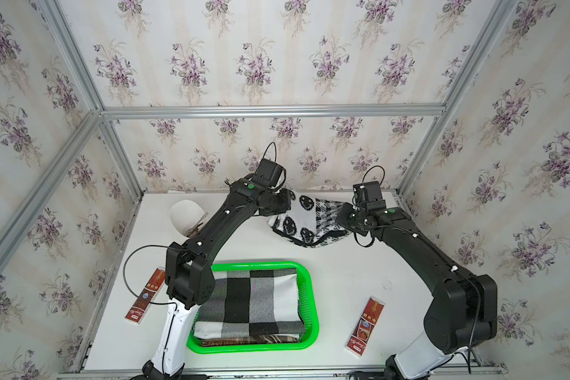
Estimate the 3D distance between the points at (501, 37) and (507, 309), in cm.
75.9
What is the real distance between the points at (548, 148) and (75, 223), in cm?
130.3
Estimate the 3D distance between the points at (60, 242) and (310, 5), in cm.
97.3
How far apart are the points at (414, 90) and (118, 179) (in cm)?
114.3
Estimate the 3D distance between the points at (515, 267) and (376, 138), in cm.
60.6
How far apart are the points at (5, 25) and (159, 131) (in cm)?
47.7
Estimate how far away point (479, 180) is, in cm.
86.3
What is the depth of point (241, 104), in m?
0.97
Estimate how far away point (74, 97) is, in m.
0.85
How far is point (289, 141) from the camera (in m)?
1.10
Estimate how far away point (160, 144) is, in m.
1.09
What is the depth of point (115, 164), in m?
1.10
